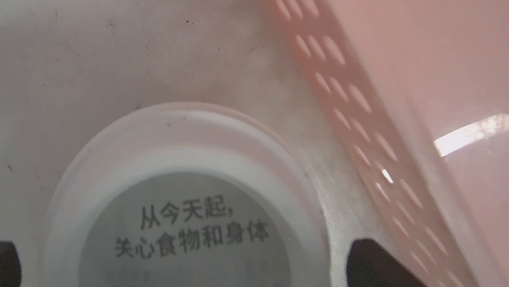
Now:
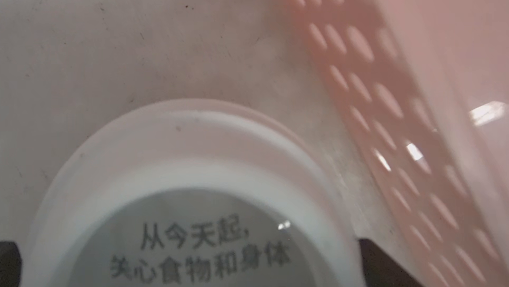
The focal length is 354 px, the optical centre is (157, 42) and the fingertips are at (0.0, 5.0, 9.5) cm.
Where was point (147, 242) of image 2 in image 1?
[145, 222]
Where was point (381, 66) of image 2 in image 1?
[351, 69]
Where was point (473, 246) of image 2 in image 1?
[436, 223]
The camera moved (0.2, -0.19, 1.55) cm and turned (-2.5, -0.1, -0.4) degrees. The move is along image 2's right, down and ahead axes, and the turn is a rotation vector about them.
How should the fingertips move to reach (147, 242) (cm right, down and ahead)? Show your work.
In image 1: (145, 222)
Lens distortion: small
Without the rotation = (145, 222) rotated by (2.5, 0.1, 0.4) degrees = (145, 203)
Disparity in y = 203 − 242 = -39 px
Pixels from centre = 203 − 42 = 161 px
Depth = (focal length × move down − pixels from centre × move ahead) / disparity = (354 × (-0.19) − 161 × 1.55) / (-39) = (-67.26 − 249.55) / (-39) = -316.81 / (-39) = 8.1 cm
Right of the camera ≈ -0.3 cm
Down from the camera ≈ 4.3 cm
Offset = (right, down, depth) − fingertips = (-0.3, 4.3, 8.1) − (0.0, 5.0, 9.5) = (-0.3, -0.7, -1.4) cm
Between the fingers? maybe
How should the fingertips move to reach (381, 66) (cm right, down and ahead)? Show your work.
In image 1: (351, 69)
Lens distortion: small
Without the rotation = (351, 69) rotated by (2.5, 0.1, 0.4) degrees = (351, 55)
Disparity in x = 351 − 381 = -30 px
Pixels from centre = 351 − 157 = 194 px
Depth = (focal length × move right − pixels from centre × move ahead) / disparity = (354 × 0.2 − 194 × 1.55) / (-30) = (70.8 − 300.7) / (-30) = -229.9 / (-30) = 7.7 cm
Right of the camera = (x − centre x) × depth / focal length = (381 − 157) × 7.7 / 354 = 4.9 cm
Down from the camera = (y − centre y) × depth / focal length = (66 − 42) × 7.7 / 354 = 0.5 cm
Offset = (right, down, depth) − fingertips = (4.9, 0.5, 7.7) − (0.0, 5.0, 9.5) = (4.9, -4.5, -1.8) cm
Between the fingers? no
